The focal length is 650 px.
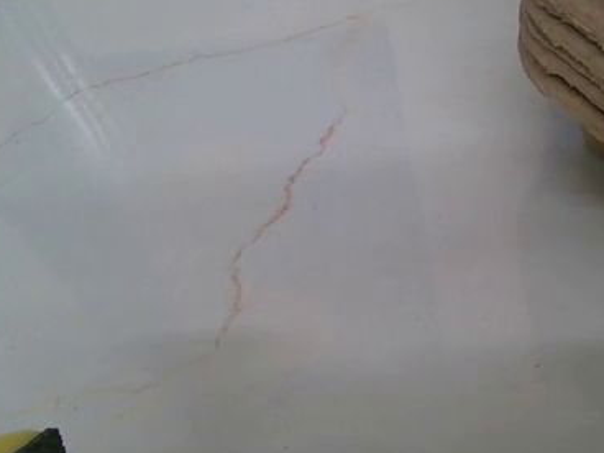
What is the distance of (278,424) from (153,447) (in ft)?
0.11

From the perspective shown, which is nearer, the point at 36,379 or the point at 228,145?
the point at 36,379

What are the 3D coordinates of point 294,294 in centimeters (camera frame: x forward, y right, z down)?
(19.3, -0.2, 2.0)

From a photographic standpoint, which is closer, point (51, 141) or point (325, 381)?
point (325, 381)

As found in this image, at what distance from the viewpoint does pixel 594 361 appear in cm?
15.5

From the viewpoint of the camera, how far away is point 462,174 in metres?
0.20

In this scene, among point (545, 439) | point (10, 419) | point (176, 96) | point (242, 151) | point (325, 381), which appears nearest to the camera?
point (545, 439)

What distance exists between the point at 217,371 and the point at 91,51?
193 millimetres

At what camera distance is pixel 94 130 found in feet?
0.89

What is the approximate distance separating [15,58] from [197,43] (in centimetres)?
9.7

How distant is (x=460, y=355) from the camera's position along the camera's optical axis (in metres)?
0.17

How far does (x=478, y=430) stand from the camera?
0.15 m

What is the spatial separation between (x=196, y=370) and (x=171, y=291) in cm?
3.1

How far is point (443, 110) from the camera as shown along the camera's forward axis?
0.23 metres

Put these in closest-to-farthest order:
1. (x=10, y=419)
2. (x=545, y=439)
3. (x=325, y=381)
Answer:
1. (x=545, y=439)
2. (x=325, y=381)
3. (x=10, y=419)

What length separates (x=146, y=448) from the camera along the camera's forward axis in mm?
175

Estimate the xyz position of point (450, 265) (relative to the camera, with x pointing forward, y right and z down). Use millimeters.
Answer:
(184, 43, 11)

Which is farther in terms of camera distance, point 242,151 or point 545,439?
point 242,151

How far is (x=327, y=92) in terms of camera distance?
0.25 meters

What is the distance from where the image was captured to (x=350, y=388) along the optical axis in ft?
0.56

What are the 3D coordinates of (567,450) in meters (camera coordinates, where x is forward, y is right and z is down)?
(0.144, 0.061, 0.052)

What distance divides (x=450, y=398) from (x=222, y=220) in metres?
0.10
